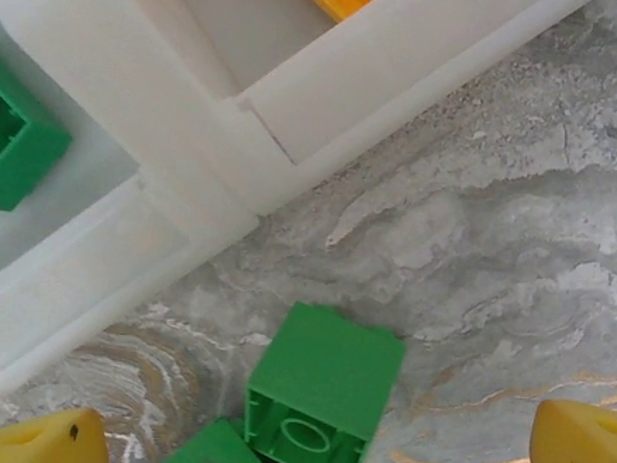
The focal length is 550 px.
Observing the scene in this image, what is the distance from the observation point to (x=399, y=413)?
0.150m

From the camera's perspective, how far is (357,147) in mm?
128

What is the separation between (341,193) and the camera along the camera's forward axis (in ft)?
0.521

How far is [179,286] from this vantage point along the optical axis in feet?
0.552

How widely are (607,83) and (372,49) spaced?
2.85 inches

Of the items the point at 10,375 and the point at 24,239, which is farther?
the point at 24,239

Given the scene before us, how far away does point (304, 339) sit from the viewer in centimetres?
13.8

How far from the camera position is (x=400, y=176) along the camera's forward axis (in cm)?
15.5

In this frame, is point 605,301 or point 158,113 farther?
point 605,301

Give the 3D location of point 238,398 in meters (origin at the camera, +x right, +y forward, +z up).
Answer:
(-0.020, 0.161, -0.049)

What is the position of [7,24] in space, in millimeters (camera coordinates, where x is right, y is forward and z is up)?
(-53, 95, 36)

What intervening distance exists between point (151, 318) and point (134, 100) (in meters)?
0.083

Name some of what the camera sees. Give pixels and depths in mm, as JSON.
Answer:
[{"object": "bins", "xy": [213, 127], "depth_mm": 114}]

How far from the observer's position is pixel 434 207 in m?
0.153

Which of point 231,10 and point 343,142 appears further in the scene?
point 231,10

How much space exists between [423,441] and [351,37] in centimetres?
10.6

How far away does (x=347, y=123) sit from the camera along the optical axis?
12.3 centimetres

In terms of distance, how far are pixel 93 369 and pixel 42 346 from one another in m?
0.036
